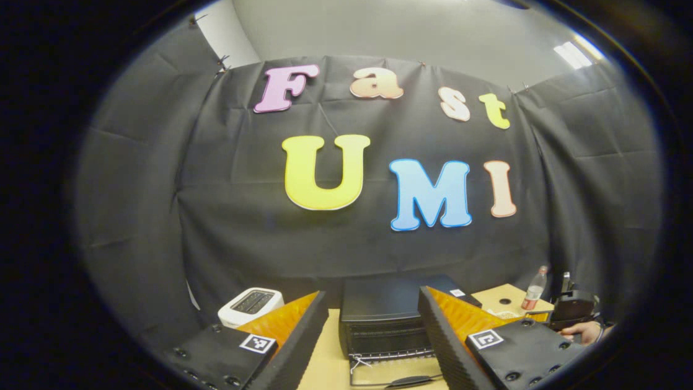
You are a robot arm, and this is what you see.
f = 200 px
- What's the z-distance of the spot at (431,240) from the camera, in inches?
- 28.5 inches
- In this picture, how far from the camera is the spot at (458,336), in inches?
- 2.4 inches
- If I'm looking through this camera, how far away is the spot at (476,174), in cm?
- 77.2 centimeters
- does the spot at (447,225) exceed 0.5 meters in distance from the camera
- yes
